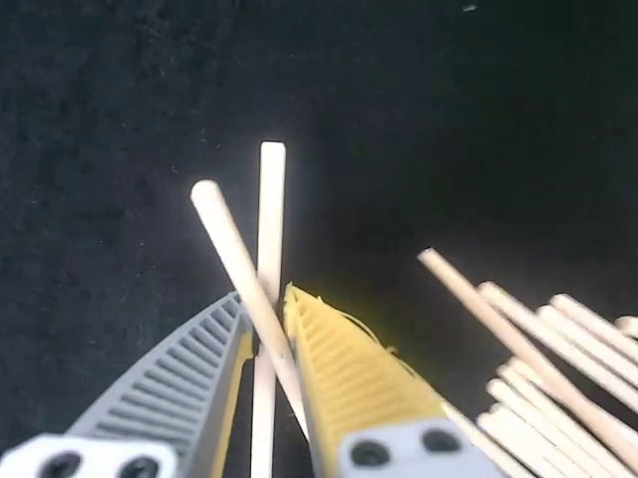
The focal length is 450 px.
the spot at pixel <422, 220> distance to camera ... 137 mm
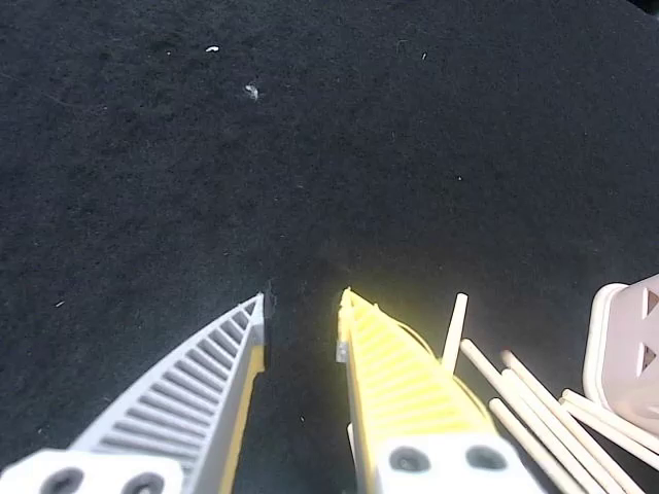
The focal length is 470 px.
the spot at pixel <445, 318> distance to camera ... 205 mm
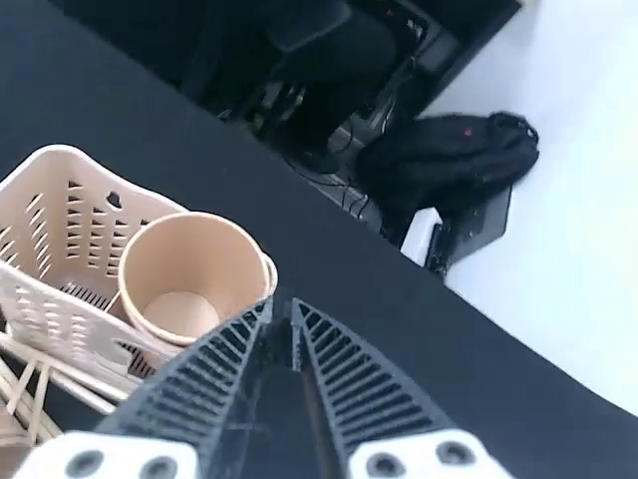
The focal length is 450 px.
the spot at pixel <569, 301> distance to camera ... 774 mm
